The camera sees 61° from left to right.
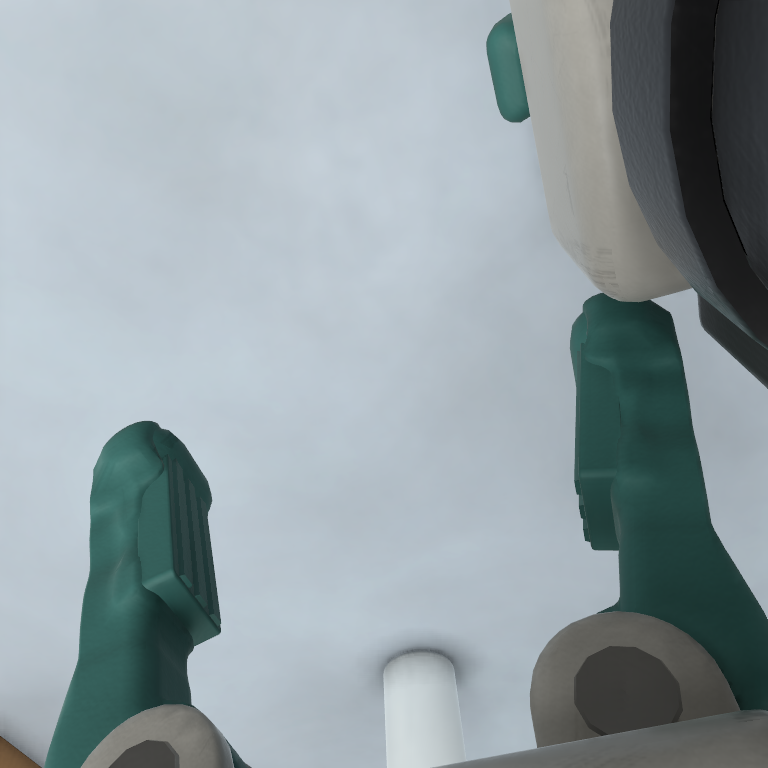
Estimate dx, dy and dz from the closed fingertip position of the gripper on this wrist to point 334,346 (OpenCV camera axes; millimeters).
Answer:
(-38, -34, 397)

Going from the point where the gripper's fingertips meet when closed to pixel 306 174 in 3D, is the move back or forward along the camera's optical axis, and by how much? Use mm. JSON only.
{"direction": "forward", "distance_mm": 318}

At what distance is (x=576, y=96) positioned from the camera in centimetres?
6.3

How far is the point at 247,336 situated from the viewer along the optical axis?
0.511 meters

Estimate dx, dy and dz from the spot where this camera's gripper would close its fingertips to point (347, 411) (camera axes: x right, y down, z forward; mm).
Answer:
(-30, 20, 435)

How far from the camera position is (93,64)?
39.8 cm

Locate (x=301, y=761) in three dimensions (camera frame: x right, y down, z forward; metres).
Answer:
(-0.116, 0.530, 0.905)

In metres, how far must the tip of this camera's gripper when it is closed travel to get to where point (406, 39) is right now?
0.348

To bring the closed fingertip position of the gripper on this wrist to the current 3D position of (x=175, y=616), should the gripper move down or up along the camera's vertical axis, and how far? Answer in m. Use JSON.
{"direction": "down", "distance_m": 0.030}

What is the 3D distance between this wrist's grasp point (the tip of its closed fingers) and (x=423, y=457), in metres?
0.474

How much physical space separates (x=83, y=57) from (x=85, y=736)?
427mm

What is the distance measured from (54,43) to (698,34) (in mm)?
450

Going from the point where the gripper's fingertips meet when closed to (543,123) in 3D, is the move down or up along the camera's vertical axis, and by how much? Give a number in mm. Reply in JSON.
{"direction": "up", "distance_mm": 34}

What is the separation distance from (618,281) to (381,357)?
45.7 centimetres

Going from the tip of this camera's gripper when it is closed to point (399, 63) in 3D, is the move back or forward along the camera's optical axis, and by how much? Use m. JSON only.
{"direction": "forward", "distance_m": 0.281}

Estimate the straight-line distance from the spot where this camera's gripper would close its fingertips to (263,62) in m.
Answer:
0.352

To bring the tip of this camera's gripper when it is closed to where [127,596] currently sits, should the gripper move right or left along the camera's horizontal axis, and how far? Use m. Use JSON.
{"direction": "left", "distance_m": 0.034}

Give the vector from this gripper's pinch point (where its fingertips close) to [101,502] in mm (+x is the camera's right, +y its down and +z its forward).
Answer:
(-46, 16, -14)

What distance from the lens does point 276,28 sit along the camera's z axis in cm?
39.0

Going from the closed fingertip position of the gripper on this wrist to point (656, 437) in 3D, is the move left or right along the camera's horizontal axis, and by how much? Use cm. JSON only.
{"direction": "right", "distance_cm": 3.8}
